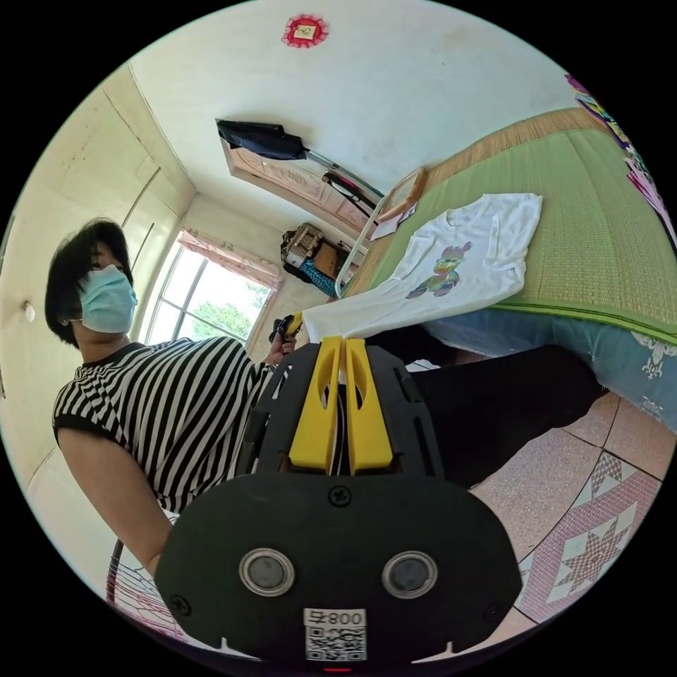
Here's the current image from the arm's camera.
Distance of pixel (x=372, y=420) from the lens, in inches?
Maybe 2.8 inches.
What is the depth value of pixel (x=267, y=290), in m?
That's 3.186 meters.
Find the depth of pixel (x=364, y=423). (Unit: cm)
Its depth is about 7.1 centimeters.
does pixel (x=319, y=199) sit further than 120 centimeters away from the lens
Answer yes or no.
Yes.
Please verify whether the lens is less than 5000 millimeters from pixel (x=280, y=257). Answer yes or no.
Yes.
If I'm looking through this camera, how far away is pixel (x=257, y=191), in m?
Approximately 2.028 meters.
